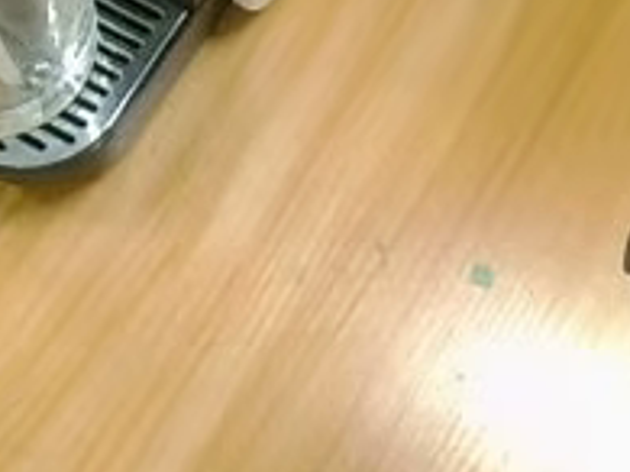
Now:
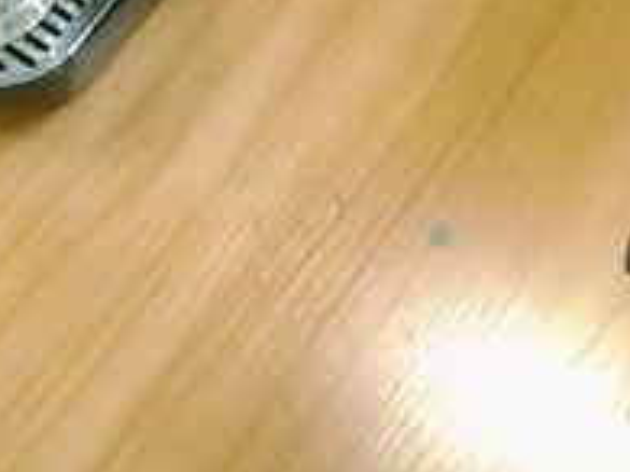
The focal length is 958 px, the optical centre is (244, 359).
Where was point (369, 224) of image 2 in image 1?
[411, 269]
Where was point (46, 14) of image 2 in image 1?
[81, 90]
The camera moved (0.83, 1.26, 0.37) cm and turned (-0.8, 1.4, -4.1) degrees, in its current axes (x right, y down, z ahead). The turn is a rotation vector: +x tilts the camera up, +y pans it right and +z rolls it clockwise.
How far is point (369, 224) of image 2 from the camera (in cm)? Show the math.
Same point in image 1: (411, 269)
Lens distortion: small
Corrected for the turn = (411, 269) rotated by (0.8, -1.4, 4.1) degrees = (394, 267)
Shift in y = 267 - 224 = 43 px
Pixels from centre = 267 - 359 = -92 px
Depth = (focal length * move down - pixels from centre * move ahead) / shift = (958 * 1.26 - (-92) * 0.37) / 43 = (1207.08 - (-34.04)) / 43 = 1241.12 / 43 = 28.9 cm
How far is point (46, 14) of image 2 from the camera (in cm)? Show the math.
Same point in image 1: (81, 90)
Lens distortion: small
Corrected for the turn = (81, 90) rotated by (0.8, -1.4, 4.1) degrees = (76, 62)
Shift in y = 62 - 14 = 48 px
Pixels from centre = 62 - 359 = -297 px
Depth = (focal length * move down - pixels from centre * move ahead) / shift = (958 * 1.26 - (-297) * 0.37) / 48 = (1207.08 - (-109.89)) / 48 = 1316.97 / 48 = 27.4 cm
